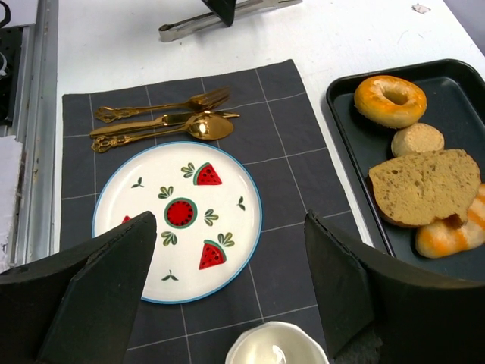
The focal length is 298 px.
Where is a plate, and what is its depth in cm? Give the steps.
Location: (121, 190)
Edges: (133, 156), (231, 280)
Size in pixels = √((231 − 133)² + (280 − 156)²) = 158 px
Physical size ≈ 20.4 cm
Distance = focal length × physical size / size in pixels = 298 × 20.4 / 158 = 38.5 cm
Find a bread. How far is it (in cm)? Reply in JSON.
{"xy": [389, 101], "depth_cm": 40.2}
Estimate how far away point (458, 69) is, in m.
0.457
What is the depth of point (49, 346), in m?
0.068
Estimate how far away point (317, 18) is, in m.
0.527
